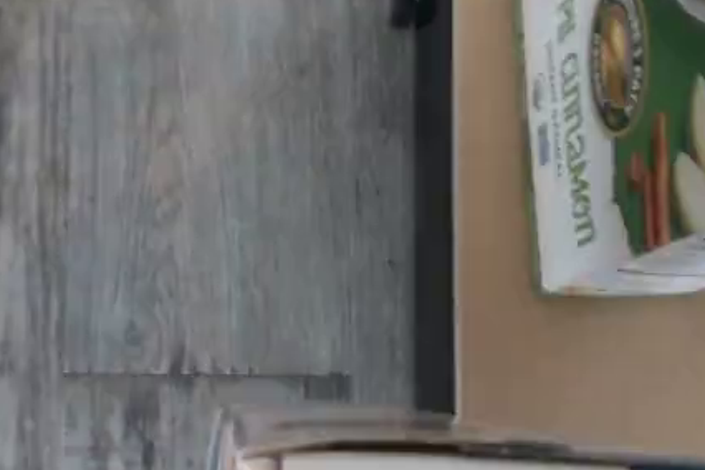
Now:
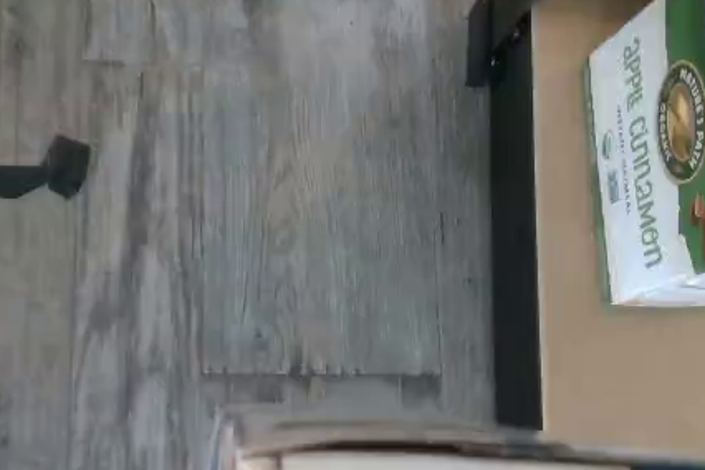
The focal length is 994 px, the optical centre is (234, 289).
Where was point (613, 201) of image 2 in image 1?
[543, 162]
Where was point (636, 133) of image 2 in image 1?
[567, 74]
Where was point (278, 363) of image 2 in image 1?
[155, 361]
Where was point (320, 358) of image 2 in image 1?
[206, 355]
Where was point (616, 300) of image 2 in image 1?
[547, 286]
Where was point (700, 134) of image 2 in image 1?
[638, 71]
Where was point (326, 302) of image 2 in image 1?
[215, 286]
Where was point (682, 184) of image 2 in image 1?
[617, 138]
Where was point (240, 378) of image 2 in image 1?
[109, 379]
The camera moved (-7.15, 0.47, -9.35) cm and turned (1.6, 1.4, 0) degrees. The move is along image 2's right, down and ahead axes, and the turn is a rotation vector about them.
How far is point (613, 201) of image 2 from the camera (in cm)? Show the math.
Match in image 1: (543, 162)
Lens distortion: small
With the camera's turn undone = (543, 162) rotated by (-1.6, -1.4, 0) degrees = (516, 191)
Parallax in x = 516 − 613 = -97 px
Pixels from centre = 516 − 234 = 282 px
Depth = (focal length × move right − pixels from centre × move ahead) ÷ parallax = (994 × (-7.15) − 282 × (-9.35)) ÷ (-97) = (-7107.1 − (-2636.7)) ÷ (-97) = -4470.4 ÷ (-97) = 46.1 cm
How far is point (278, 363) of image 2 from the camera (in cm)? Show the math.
Match in image 1: (155, 361)
Lens distortion: small
With the camera's turn undone = (155, 361) rotated by (-1.6, -1.4, 0) degrees = (130, 389)
Parallax in x = 130 − 278 = -148 px
Pixels from centre = 130 − 234 = -104 px
Depth = (focal length × move right − pixels from centre × move ahead) ÷ parallax = (994 × (-7.15) − (-104) × (-9.35)) ÷ (-148) = (-7107.1 − 972.4) ÷ (-148) = -8079.5 ÷ (-148) = 54.6 cm
